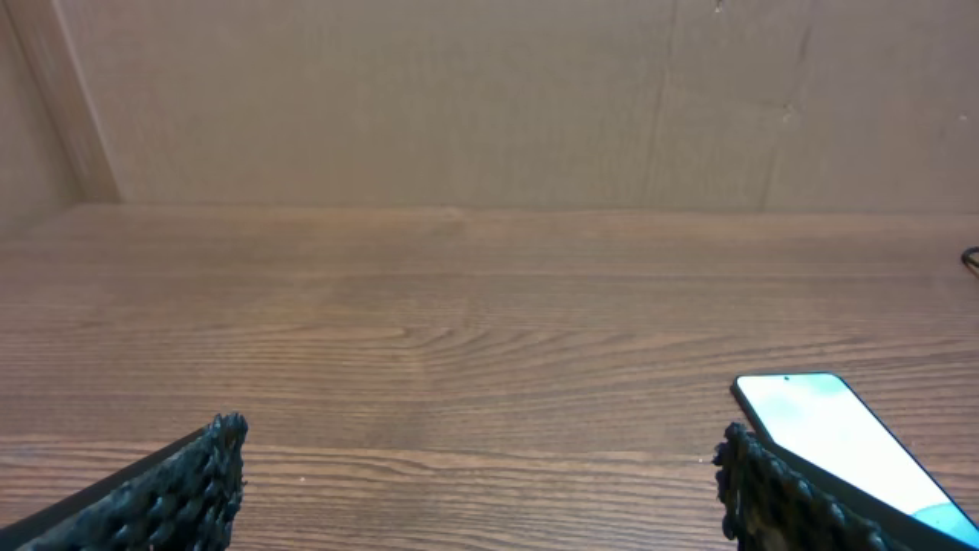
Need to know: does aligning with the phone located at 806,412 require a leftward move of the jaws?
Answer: no
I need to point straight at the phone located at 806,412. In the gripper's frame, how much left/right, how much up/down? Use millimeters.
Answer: right by 201 millimeters, down by 143 millimeters
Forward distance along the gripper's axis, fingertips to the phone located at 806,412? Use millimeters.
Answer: 173 millimeters
